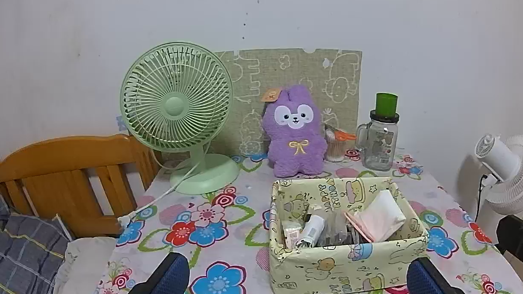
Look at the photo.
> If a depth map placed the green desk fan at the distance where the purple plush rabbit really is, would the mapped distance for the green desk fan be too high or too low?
Too high
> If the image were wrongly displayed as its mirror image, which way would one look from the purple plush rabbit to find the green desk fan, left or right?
Right
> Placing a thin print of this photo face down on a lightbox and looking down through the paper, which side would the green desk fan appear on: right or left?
Right
